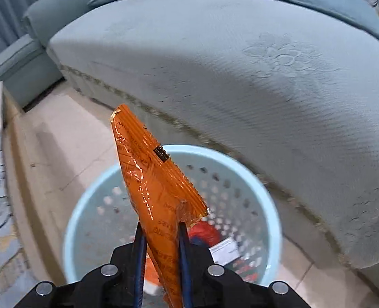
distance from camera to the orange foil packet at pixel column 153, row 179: 4 inches
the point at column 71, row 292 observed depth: 2 inches
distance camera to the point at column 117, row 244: 13 inches
